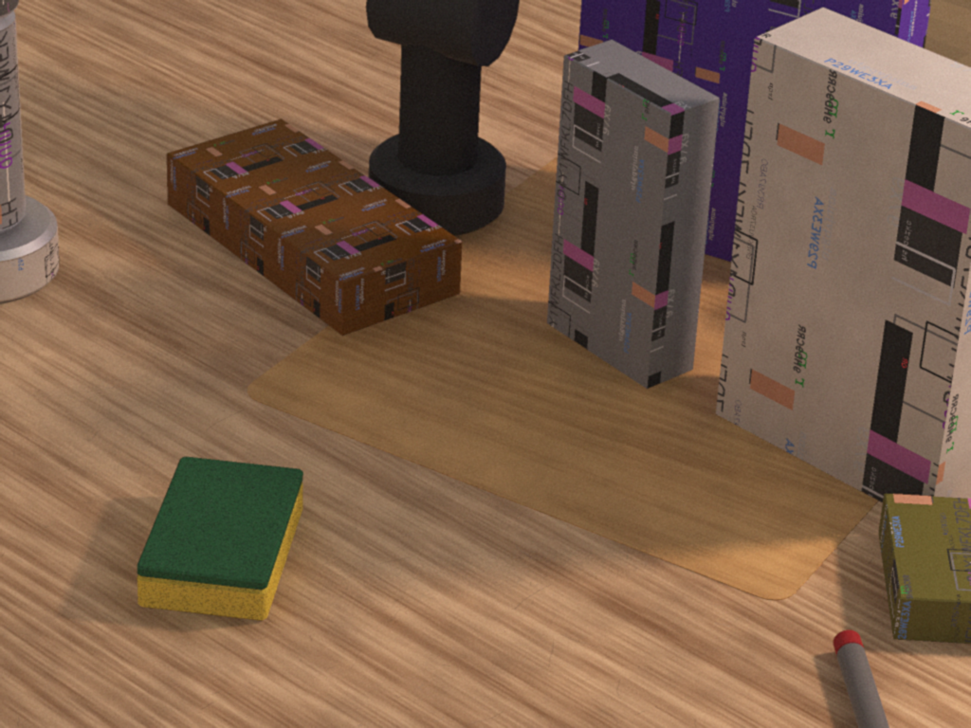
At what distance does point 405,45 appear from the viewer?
5.432 ft

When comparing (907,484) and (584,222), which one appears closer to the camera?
(907,484)

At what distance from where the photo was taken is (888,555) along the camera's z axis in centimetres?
140.6

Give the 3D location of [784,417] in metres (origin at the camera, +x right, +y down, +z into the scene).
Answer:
(0.163, 0.029, 1.500)

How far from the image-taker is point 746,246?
1473mm

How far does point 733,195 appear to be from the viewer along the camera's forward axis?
1660 mm

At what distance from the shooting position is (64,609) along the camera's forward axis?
4.474ft

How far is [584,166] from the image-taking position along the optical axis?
153.7 cm

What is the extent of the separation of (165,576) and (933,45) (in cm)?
258.2

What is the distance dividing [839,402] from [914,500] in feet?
0.232

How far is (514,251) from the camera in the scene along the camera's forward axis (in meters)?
1.684

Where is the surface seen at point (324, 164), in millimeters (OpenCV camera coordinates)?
(-99, -123, 1691)

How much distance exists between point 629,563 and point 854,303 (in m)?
0.179

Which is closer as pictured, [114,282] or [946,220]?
[946,220]

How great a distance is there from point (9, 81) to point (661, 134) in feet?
1.233

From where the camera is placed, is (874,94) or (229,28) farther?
(229,28)

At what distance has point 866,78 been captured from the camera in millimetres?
1379

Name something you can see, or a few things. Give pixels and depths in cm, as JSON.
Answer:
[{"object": "box", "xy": [314, 226], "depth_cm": 162.5}]
